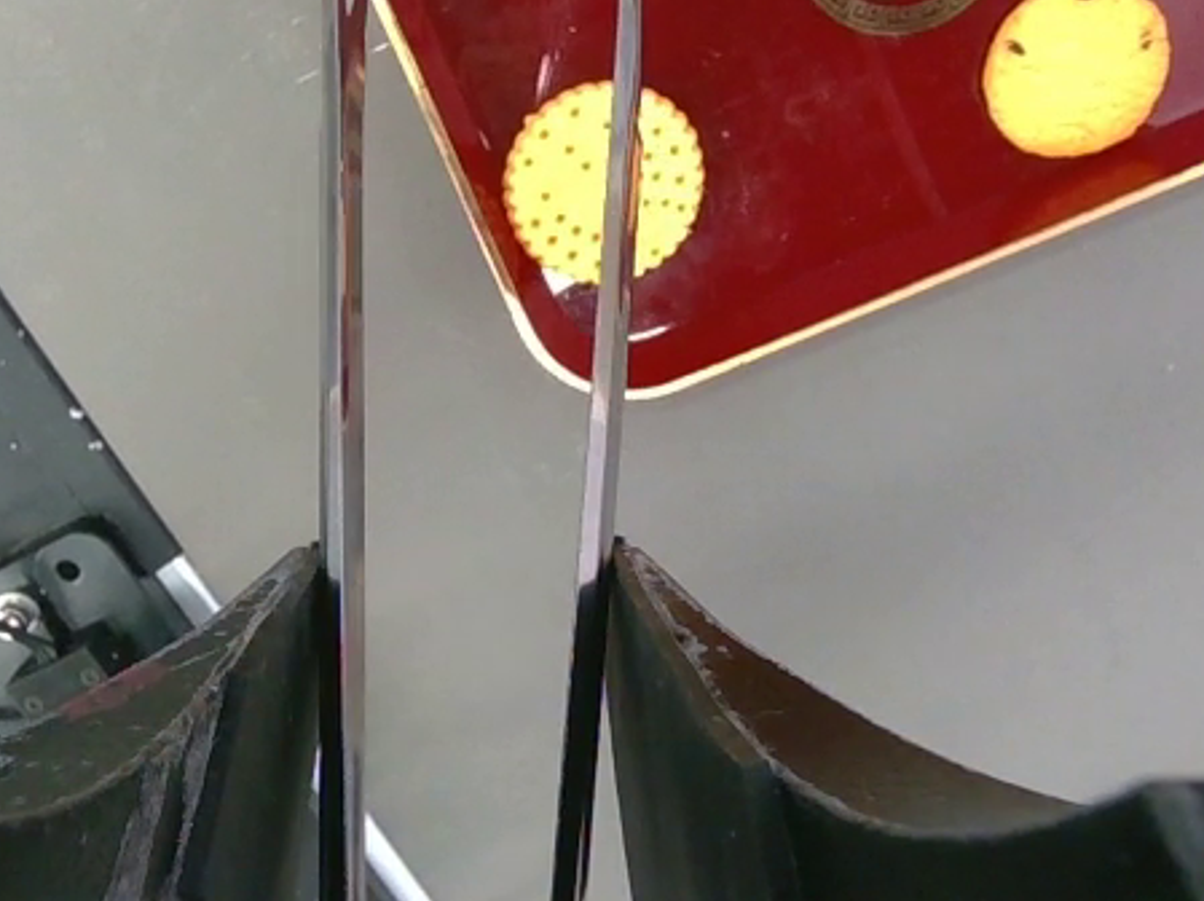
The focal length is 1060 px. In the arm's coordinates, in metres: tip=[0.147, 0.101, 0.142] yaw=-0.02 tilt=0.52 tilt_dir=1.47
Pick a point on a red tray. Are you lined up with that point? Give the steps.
Red tray: at (864, 183)
Where the gripper would land: (449, 321)
Error right in the image ≈ 0.104 m
Error up in the image ≈ 0.038 m
Image right, in the arm's axes = (cos(yaw), sin(yaw)) = (cos(-0.02), sin(-0.02)) = (1.000, -0.020)
Image up, in the arm's axes = (-sin(yaw), cos(yaw)) = (0.020, 1.000)
Move = error right × image right + error up × image up = 0.104 × (1.000, -0.020) + 0.038 × (0.020, 1.000) = (0.105, 0.036) m
New position = tip + move = (0.147, 0.101) + (0.105, 0.036) = (0.252, 0.137) m
Distance to move = √(0.105² + 0.036²) = 0.111 m
Lined up (within 0.02 m)? 0.111 ≥ 0.02, so no
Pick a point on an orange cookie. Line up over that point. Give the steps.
Orange cookie: at (556, 164)
Where the gripper would land: (449, 321)
Error right in the image ≈ 0.025 m
Error up in the image ≈ 0.043 m
Image right, in the arm's axes = (cos(yaw), sin(yaw)) = (cos(-0.02), sin(-0.02)) = (1.000, -0.020)
Image up, in the arm's axes = (-sin(yaw), cos(yaw)) = (0.020, 1.000)
Move = error right × image right + error up × image up = 0.025 × (1.000, -0.020) + 0.043 × (0.020, 1.000) = (0.026, 0.042) m
New position = tip + move = (0.147, 0.101) + (0.026, 0.042) = (0.173, 0.143) m
Distance to move = √(0.026² + 0.042²) = 0.049 m
Lined up to begin with (within 0.02 m)? 0.049 ≥ 0.02, so no
